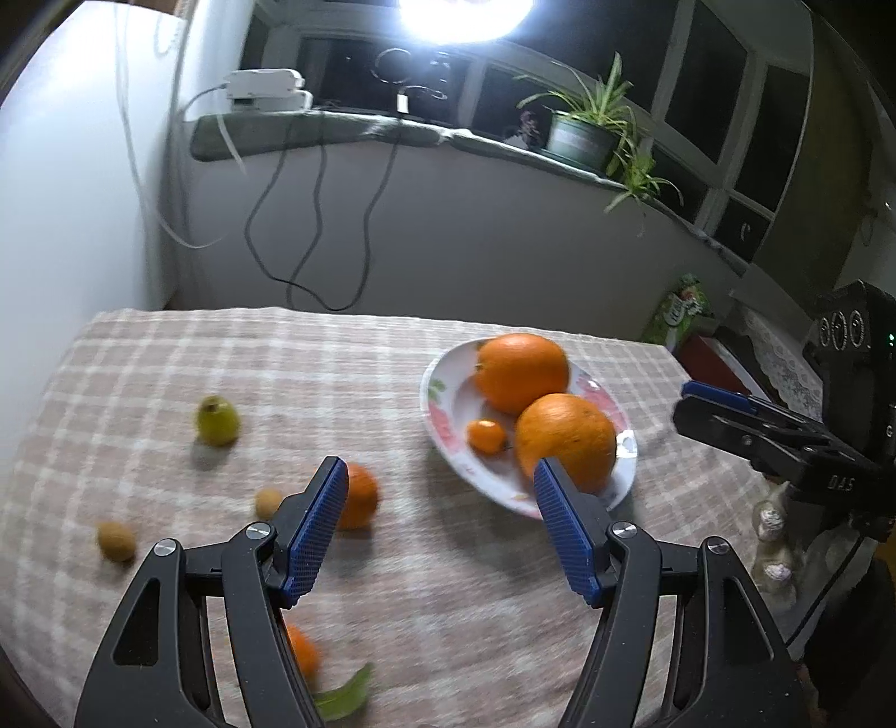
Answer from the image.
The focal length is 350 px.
If the potted plant and the green pear-like fruit located at [217, 421] swapped places, would the potted plant end up farther left in the picture? yes
If the mandarin located at [362, 496] were picked up and set down right beside the potted plant, would it have moved mostly away from the camera or toward the camera? away from the camera
Once the picture is rotated 180 degrees, which would have the larger top-origin y pixel value, the potted plant or the tiny orange fruit located at [486, 435]? the potted plant
Rebuilding this photo as paper cutout layers, should the potted plant be placed in front of the green pear-like fruit located at [217, 421]? no
Sweeping across the picture rightward, which of the green pear-like fruit located at [217, 421] or the potted plant gets touched last? the potted plant
If the image centre were the origin and the x-axis pointed right, would the checked cloth located at [280, 359]'s x value be negative or positive? negative
